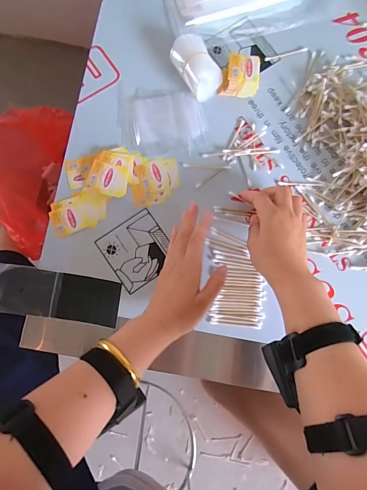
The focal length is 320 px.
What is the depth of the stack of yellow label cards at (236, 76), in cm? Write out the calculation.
Edge pixels: (239, 53), (239, 98)
Actual span ≈ 6.7 cm
Apparent span = 98 - 53 = 45 px
Distance = focal length * actual span / apparent span = 320 * 6.7 / 45 = 47.6 cm
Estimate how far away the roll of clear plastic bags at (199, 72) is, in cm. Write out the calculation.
Edge pixels: (177, 37), (214, 96)
Actual span ≈ 10.4 cm
Apparent span = sqrt((214 - 177)^2 + (96 - 37)^2) = 70 px
Distance = focal length * actual span / apparent span = 320 * 10.4 / 70 = 47.5 cm
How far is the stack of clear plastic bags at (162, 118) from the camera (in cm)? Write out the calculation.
Edge pixels: (118, 123), (207, 123)
Actual span ≈ 13.5 cm
Apparent span = 207 - 118 = 89 px
Distance = focal length * actual span / apparent span = 320 * 13.5 / 89 = 48.5 cm
